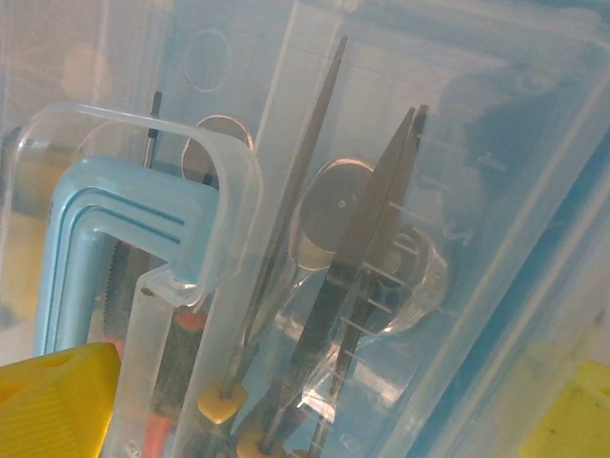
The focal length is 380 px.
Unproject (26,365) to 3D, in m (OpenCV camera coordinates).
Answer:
(-0.058, 0.029, 0.077)

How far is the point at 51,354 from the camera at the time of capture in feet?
0.274

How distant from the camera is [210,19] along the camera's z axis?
0.208 metres

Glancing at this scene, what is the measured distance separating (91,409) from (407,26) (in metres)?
0.175

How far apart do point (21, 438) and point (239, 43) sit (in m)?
0.194

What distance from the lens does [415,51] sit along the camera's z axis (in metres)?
0.159

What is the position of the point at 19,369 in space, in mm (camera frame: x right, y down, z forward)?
(-58, 29, 76)

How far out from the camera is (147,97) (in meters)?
0.237

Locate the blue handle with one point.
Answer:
(86, 219)

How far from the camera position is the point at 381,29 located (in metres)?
0.164

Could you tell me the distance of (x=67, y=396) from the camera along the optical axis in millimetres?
75

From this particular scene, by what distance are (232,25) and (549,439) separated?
21.7 centimetres

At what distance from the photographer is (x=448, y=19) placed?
15.2 centimetres

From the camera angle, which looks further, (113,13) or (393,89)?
(113,13)

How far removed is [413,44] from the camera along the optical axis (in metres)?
0.159

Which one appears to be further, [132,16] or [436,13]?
[132,16]

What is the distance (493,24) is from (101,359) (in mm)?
175
